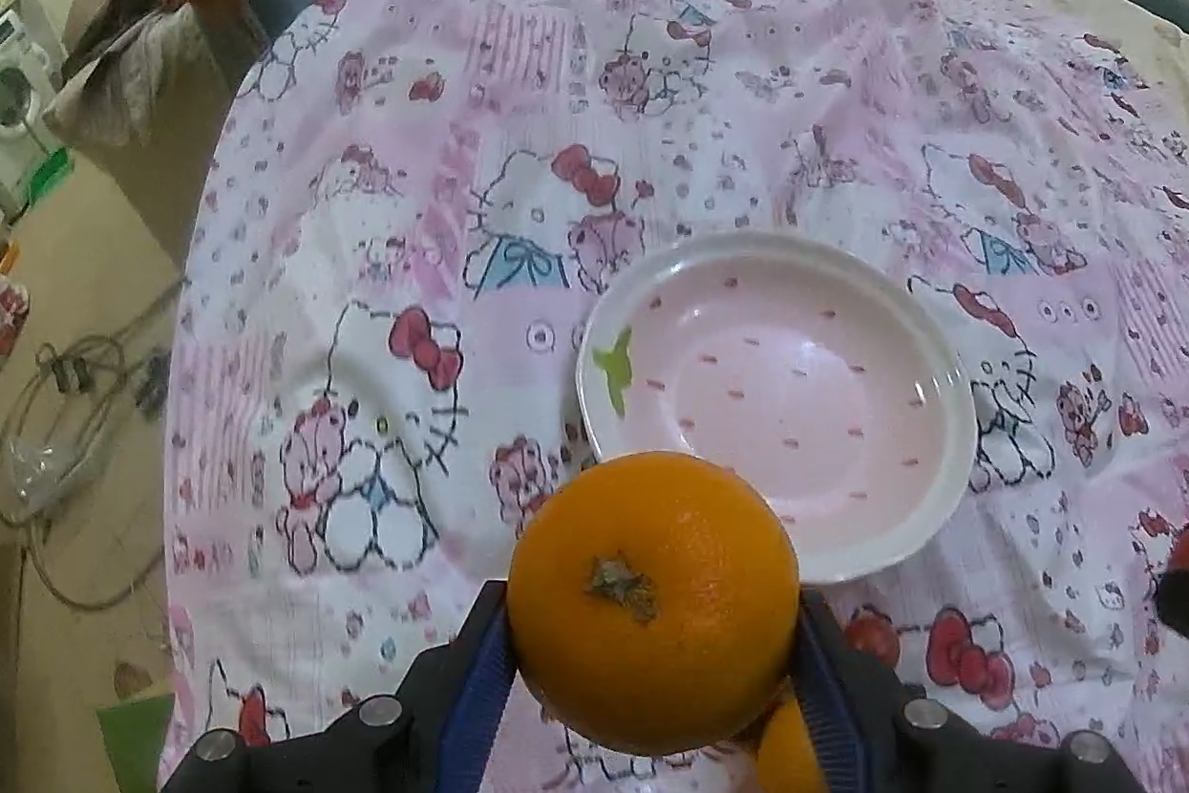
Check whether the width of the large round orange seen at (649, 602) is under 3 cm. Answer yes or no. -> no
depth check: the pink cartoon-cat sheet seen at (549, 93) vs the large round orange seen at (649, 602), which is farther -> pink cartoon-cat sheet
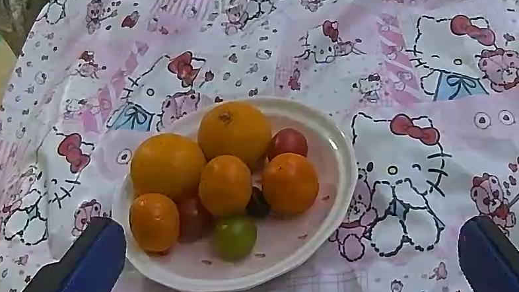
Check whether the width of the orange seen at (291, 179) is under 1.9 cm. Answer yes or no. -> no
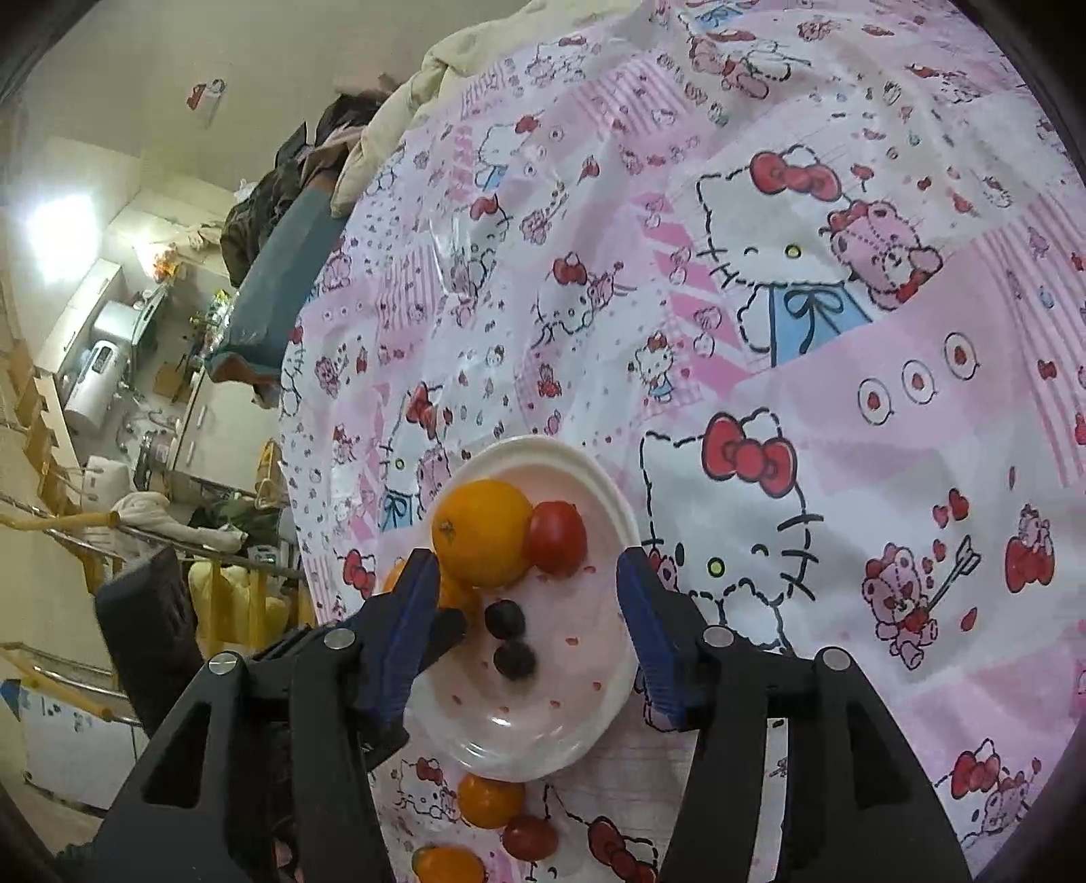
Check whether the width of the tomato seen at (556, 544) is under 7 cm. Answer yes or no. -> yes
